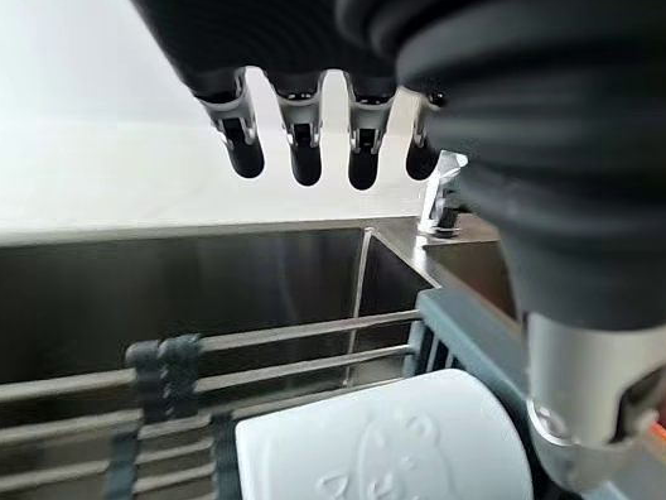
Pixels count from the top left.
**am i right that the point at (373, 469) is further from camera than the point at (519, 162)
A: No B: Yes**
B

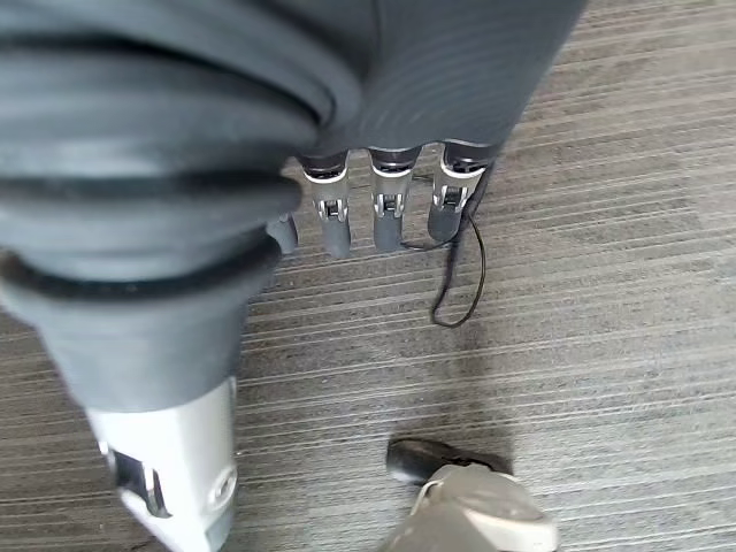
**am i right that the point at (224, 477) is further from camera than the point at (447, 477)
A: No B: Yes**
A

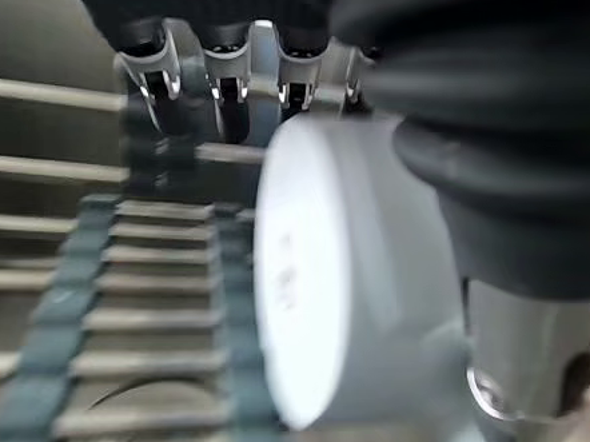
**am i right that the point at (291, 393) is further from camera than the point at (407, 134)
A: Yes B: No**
A

